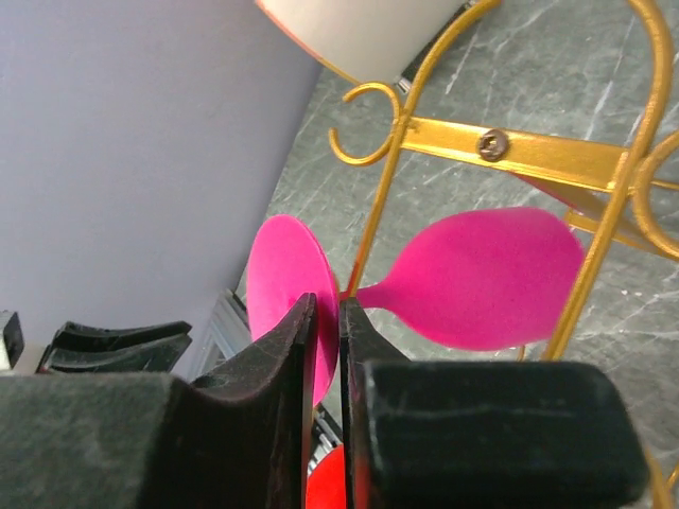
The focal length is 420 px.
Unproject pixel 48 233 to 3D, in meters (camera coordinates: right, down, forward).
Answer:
(-0.451, -0.027, 0.622)

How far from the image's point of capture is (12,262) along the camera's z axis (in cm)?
61.1

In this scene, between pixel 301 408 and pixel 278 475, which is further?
pixel 301 408

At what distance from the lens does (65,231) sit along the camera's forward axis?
636mm

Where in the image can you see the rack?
(530, 154)

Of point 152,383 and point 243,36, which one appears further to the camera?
point 243,36

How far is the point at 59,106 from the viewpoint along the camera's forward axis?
558 mm

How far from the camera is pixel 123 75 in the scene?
1.920 ft

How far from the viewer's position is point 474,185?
0.497m

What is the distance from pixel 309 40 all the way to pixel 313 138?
29.5 cm

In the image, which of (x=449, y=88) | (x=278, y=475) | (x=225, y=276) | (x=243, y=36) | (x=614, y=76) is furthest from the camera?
(x=225, y=276)

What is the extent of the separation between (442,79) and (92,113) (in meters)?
0.489

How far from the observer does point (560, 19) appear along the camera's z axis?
0.445 meters

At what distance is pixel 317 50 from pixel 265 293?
13.55 inches

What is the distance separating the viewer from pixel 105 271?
70.4cm

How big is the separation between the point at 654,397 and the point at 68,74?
75.5 centimetres

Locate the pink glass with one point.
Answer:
[467, 278]

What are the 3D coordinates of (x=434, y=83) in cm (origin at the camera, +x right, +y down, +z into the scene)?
(11.6, -22.4, 55.4)

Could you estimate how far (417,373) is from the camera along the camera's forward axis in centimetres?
3.5
